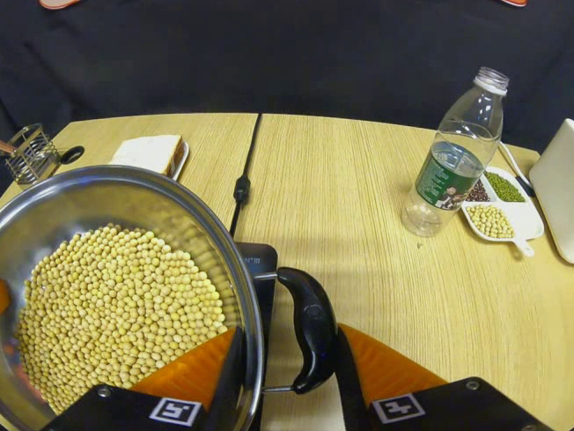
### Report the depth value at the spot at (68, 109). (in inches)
19.6 in.

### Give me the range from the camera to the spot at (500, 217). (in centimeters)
31.8 cm.

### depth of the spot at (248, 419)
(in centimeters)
9.7 cm.

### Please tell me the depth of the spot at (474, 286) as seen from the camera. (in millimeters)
275 mm.

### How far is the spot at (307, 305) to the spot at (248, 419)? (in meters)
0.075 m.

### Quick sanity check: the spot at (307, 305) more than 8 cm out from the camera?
Yes.

